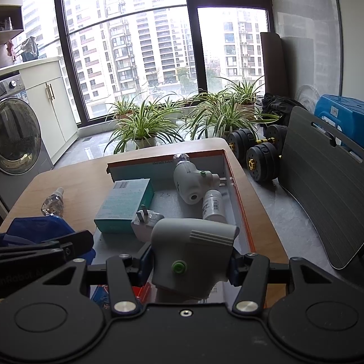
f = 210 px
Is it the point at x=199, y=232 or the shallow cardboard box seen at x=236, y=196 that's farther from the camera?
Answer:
the shallow cardboard box seen at x=236, y=196
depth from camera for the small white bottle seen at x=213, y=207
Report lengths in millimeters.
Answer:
It's about 270 millimeters away.
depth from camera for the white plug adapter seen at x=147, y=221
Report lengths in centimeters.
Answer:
It's 25.2 centimeters away.
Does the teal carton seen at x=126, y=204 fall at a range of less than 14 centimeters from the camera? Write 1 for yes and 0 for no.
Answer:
0
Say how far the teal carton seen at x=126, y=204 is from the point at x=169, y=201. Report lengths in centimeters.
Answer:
Around 7.3 centimeters, point to point.
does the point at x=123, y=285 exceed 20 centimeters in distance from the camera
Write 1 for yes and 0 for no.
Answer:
0
